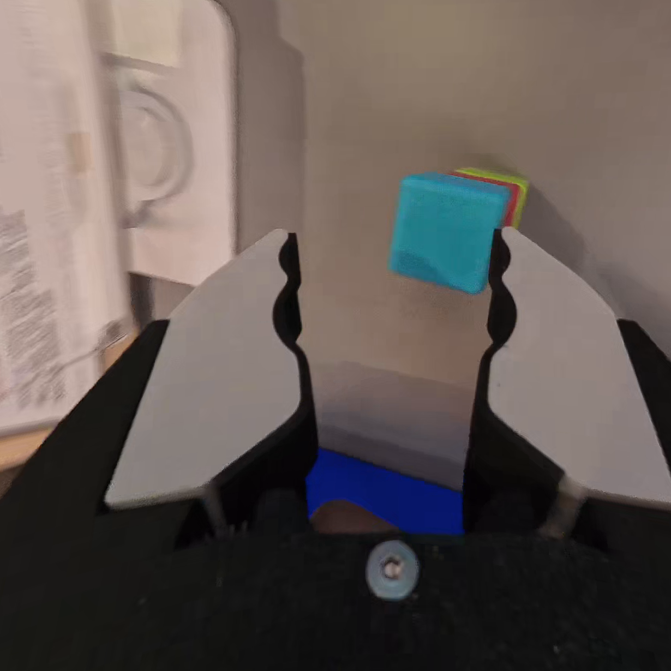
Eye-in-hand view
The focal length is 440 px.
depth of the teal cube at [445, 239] ~166 millimetres
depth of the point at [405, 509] ~342 millimetres
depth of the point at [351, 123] ~288 millimetres
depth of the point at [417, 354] ~335 millimetres
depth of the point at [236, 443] ~73 millimetres
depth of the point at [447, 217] ~162 millimetres
